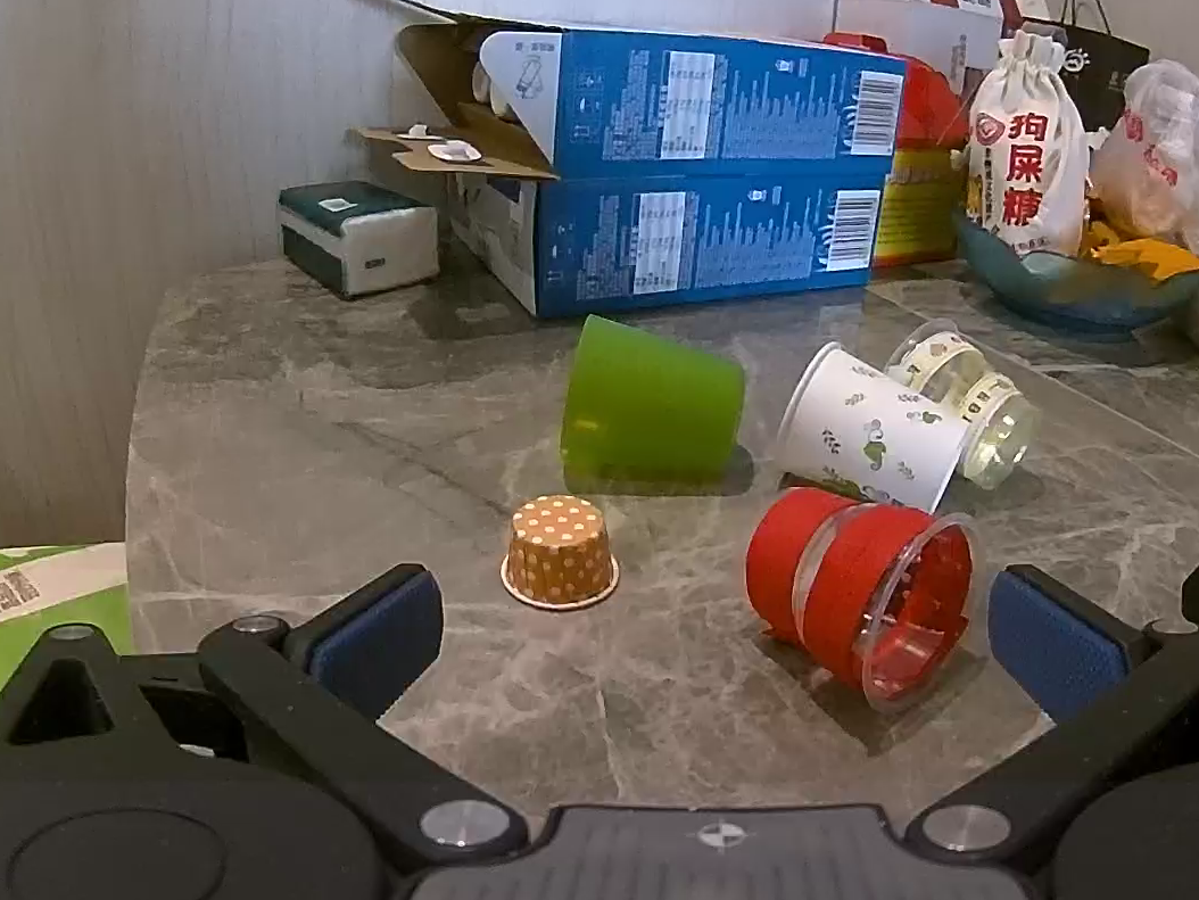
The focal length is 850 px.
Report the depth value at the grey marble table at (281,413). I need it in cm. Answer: approximately 42.8 cm
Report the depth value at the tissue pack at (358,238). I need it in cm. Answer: approximately 57.4 cm
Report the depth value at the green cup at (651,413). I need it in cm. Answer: approximately 38.5 cm
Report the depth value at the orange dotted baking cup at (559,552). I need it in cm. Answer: approximately 31.0 cm
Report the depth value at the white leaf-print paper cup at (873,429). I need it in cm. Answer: approximately 37.4 cm
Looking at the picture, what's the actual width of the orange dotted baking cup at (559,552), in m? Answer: approximately 0.041 m
